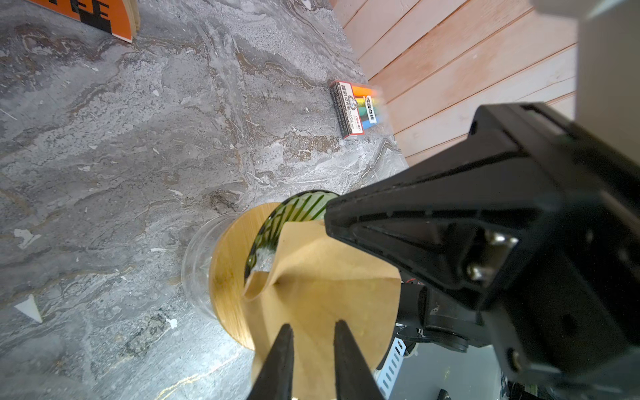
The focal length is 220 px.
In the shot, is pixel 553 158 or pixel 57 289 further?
pixel 57 289

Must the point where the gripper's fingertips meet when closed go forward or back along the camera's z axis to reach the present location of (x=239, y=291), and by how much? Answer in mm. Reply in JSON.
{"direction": "forward", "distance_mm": 54}

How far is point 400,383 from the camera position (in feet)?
1.238

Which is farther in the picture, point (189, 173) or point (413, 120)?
point (413, 120)

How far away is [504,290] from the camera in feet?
0.299

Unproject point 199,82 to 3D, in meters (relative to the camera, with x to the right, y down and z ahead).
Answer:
(-0.133, -0.134, 0.261)

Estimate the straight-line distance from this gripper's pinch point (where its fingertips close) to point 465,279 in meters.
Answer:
0.070

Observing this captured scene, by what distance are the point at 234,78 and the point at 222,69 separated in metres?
0.015

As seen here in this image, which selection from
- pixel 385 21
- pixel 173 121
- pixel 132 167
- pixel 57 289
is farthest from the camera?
pixel 385 21

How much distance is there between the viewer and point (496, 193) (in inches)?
2.89

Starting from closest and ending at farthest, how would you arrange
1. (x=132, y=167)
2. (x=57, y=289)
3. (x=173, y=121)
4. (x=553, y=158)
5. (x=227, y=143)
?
(x=553, y=158) → (x=57, y=289) → (x=132, y=167) → (x=173, y=121) → (x=227, y=143)

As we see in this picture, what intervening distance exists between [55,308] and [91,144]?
12.6 centimetres

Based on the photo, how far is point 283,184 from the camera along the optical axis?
0.308 meters

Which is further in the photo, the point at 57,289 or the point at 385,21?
the point at 385,21

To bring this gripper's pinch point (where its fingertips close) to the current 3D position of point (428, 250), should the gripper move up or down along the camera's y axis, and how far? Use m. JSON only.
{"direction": "up", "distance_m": 0.030}

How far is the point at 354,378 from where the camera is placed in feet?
0.210

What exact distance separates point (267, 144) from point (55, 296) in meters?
0.236

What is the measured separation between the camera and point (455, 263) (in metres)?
0.102

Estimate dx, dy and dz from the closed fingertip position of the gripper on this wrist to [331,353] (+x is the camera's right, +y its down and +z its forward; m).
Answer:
(0.009, 0.015, 0.014)

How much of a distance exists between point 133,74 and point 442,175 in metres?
0.289

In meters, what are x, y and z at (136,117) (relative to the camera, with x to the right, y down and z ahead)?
(-0.173, -0.081, 0.219)

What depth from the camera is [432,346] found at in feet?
1.472

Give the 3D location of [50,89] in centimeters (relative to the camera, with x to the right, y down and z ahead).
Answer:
(-21.9, -9.1, 18.7)

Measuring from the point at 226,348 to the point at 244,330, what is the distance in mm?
118

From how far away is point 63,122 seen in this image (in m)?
0.188

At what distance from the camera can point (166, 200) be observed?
223mm

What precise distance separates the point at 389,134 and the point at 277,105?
0.273 meters
